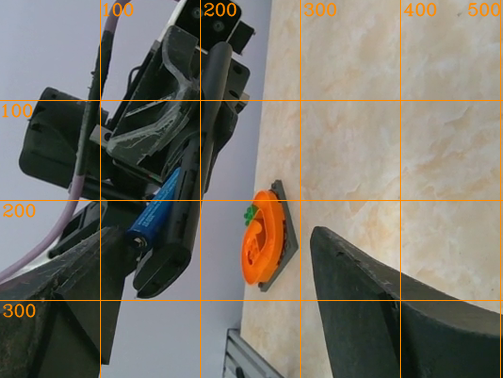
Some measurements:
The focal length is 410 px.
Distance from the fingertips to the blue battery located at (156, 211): 2.3 cm.
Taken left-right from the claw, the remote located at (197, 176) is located 0.7 cm to the left.
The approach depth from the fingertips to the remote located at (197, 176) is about 2.1 cm.
